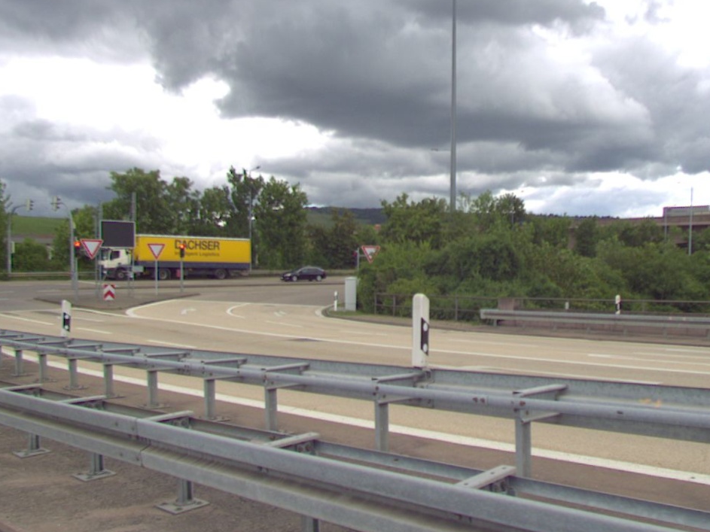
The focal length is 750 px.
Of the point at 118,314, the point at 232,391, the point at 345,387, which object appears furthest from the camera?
the point at 118,314

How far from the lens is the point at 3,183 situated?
68.5 meters

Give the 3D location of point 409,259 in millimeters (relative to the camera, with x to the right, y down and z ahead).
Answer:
(2832, -314, 37855)

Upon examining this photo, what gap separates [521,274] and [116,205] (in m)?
50.1

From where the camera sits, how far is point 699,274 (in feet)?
234

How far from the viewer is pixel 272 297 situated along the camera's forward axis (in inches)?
2032

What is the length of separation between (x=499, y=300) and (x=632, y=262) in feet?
150

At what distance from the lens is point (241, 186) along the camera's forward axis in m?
80.0

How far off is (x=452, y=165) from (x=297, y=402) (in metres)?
51.9

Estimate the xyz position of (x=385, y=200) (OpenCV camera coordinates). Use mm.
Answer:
(2125, -4281, 51218)

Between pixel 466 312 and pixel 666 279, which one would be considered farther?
pixel 666 279

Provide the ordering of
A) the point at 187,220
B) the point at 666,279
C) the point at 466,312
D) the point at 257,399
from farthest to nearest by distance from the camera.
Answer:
1. the point at 187,220
2. the point at 666,279
3. the point at 466,312
4. the point at 257,399

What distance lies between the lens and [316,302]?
162 feet

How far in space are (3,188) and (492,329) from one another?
56.4 meters

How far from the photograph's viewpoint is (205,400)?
8785 mm

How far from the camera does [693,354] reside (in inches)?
619

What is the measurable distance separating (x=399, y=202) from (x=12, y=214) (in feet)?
117

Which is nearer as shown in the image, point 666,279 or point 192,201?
point 666,279

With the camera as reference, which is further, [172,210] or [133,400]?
[172,210]

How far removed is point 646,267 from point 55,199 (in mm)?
50019

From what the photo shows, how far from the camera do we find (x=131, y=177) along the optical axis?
7278cm

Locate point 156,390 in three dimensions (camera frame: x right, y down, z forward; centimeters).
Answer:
(-255, 157, 988)

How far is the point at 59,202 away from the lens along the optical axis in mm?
56850
